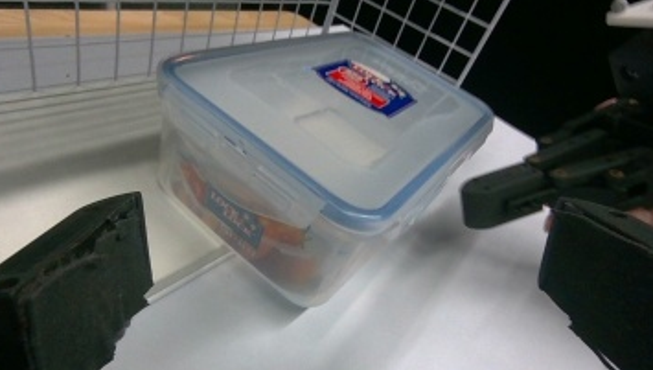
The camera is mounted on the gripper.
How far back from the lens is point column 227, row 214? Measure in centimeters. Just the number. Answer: 18.5
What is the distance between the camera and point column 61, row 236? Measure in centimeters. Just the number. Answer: 6.5
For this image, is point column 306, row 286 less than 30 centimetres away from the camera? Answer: yep
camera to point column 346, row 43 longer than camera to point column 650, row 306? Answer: yep
